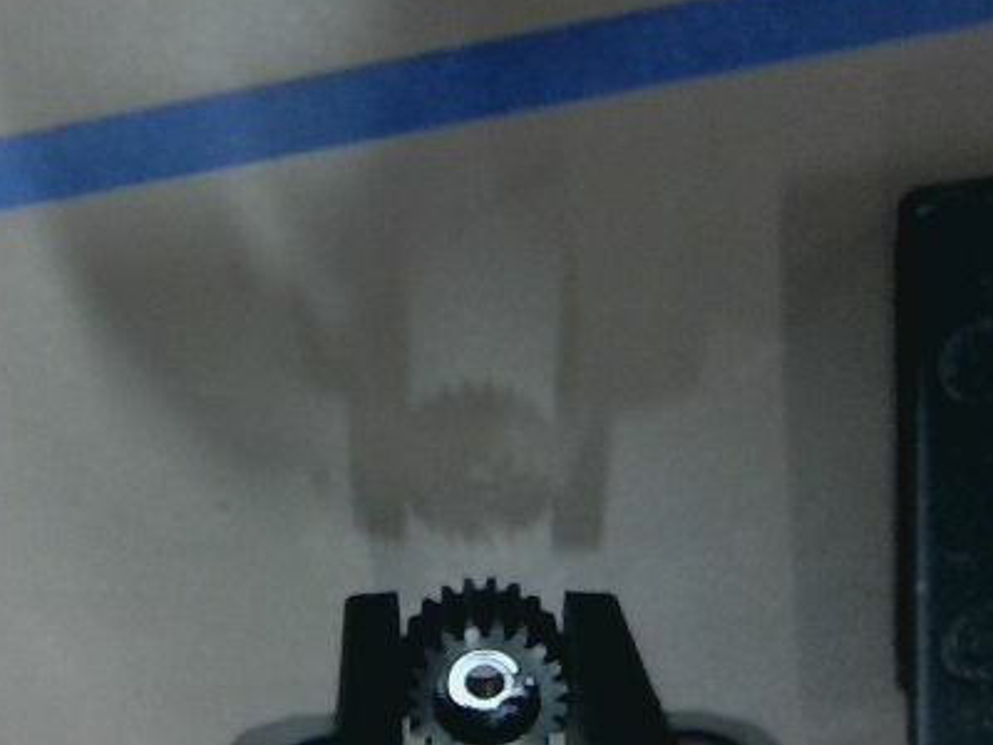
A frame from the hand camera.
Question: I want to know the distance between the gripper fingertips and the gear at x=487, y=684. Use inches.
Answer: 0.4 in

